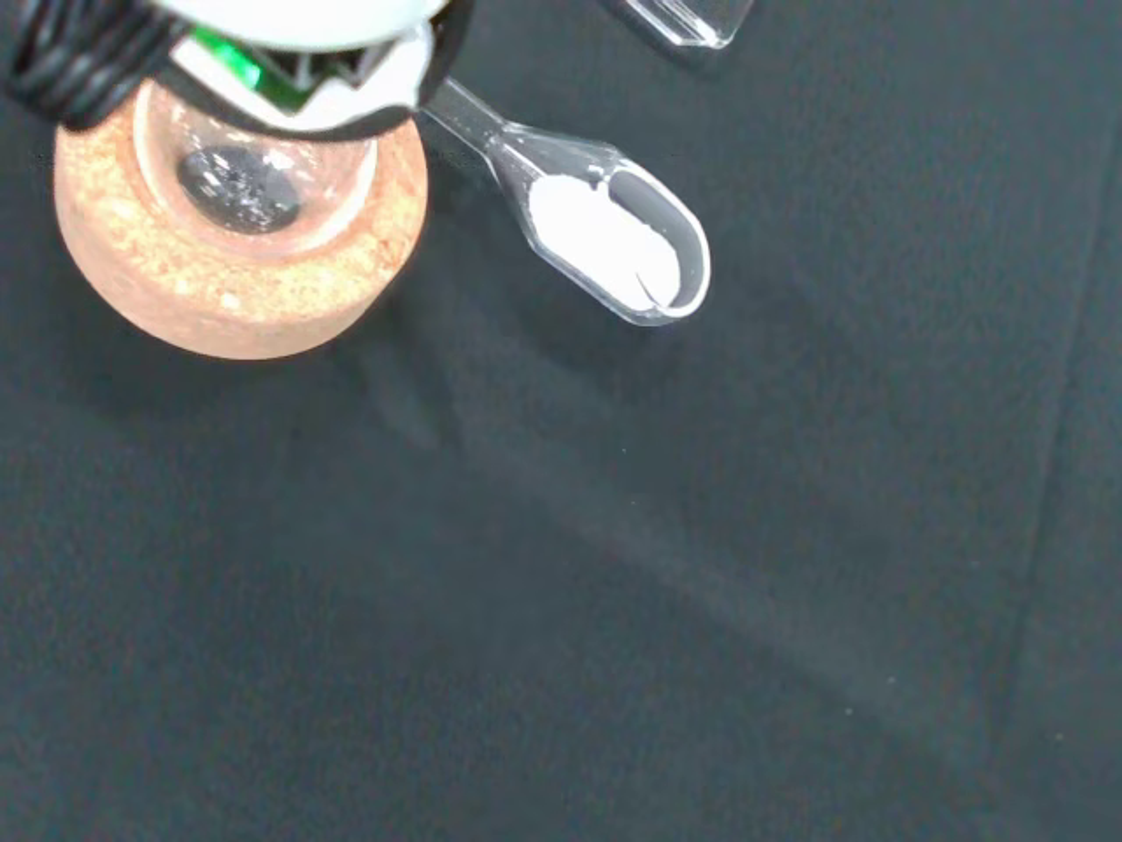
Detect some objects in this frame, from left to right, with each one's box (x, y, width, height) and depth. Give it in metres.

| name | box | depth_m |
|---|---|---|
| cork ring stand | [54, 82, 374, 278] | 0.224 |
| clear plastic scoop | [426, 79, 284, 247] | 0.291 |

